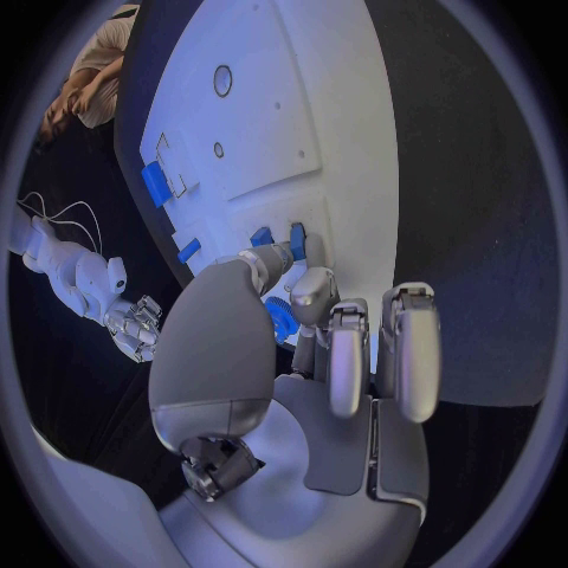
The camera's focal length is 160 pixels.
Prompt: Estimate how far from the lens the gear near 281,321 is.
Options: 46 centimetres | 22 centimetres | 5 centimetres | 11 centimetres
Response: 22 centimetres

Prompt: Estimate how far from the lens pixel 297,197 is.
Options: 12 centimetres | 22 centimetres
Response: 12 centimetres

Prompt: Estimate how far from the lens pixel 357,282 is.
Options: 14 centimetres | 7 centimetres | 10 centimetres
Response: 14 centimetres

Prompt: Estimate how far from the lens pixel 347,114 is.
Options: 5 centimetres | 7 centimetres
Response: 7 centimetres

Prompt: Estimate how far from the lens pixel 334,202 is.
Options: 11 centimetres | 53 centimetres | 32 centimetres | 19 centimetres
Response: 11 centimetres

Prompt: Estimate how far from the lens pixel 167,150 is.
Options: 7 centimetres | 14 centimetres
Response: 14 centimetres

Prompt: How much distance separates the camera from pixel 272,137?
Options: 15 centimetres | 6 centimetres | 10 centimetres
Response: 10 centimetres

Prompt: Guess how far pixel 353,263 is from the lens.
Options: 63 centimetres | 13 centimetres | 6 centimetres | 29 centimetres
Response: 13 centimetres

